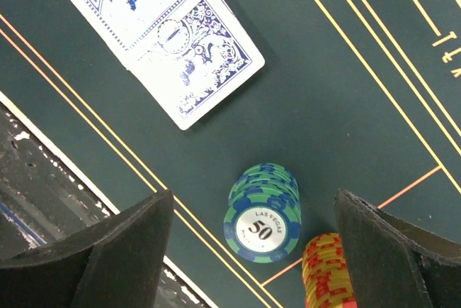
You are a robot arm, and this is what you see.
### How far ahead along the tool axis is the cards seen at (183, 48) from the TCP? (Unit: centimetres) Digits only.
7.8

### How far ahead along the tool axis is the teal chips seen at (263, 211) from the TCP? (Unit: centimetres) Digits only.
0.5

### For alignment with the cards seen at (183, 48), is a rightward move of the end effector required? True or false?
false

